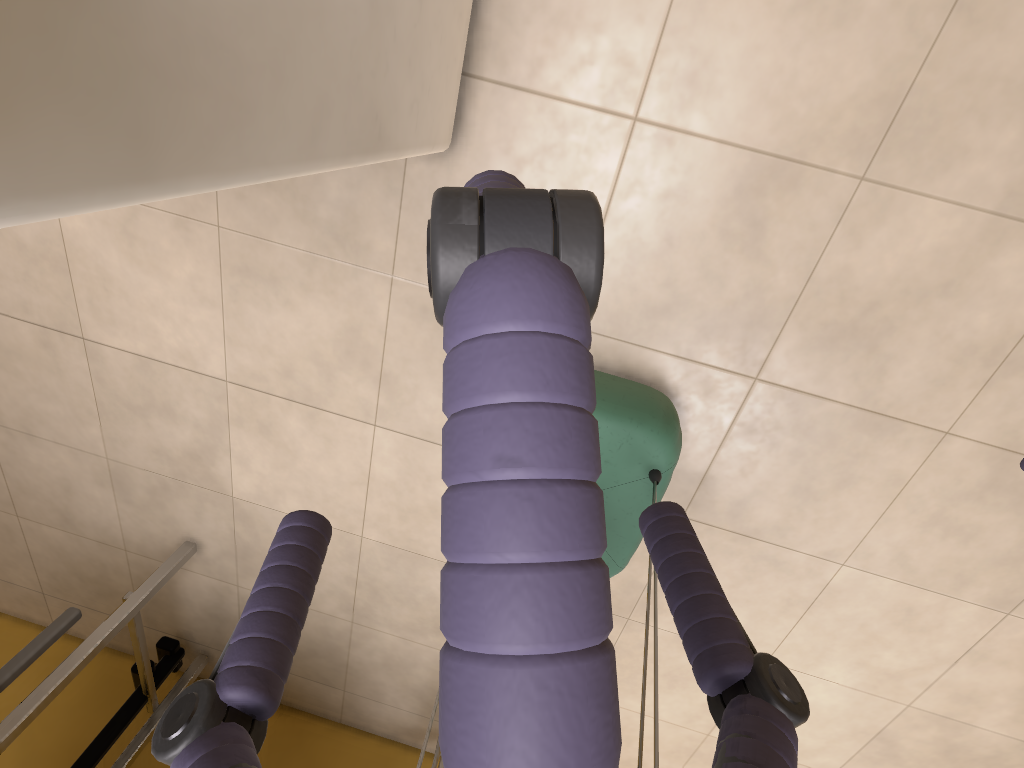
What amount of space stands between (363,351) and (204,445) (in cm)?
68.9

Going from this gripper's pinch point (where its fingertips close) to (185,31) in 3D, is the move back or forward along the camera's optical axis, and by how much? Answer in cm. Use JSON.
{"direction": "forward", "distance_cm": 23.1}

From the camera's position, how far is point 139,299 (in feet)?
4.578

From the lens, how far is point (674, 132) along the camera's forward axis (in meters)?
0.999

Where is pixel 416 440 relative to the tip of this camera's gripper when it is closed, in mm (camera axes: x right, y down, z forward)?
(-266, 147, 1320)

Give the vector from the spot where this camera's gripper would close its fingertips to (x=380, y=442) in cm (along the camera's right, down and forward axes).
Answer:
(-37.5, 15.5, 134.6)

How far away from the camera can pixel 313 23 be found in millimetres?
500

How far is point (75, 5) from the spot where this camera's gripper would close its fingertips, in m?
0.366

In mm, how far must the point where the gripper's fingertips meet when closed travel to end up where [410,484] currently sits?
1459

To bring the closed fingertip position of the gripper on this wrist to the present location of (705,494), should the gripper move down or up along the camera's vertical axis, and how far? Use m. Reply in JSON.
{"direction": "down", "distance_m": 0.282}

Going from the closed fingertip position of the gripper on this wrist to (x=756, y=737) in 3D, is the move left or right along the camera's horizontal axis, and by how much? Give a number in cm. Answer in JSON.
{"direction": "right", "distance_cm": 5.1}

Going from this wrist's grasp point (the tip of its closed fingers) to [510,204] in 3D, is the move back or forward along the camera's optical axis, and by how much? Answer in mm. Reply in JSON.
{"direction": "back", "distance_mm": 84}

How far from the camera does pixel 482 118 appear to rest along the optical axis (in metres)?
1.046

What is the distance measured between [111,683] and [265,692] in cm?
289.0

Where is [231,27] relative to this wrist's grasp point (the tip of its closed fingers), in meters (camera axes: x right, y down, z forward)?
(-0.215, -0.295, 0.271)

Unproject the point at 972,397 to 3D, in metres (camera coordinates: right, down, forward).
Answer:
(1.021, 0.030, 1.129)

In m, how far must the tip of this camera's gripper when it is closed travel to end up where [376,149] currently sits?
0.707

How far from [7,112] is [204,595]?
2154 millimetres

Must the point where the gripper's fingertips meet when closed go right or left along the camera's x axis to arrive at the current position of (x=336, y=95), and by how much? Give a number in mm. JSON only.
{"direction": "left", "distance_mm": 193}

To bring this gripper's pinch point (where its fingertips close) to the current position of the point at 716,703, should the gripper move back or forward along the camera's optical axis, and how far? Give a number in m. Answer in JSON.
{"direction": "back", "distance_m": 0.020}
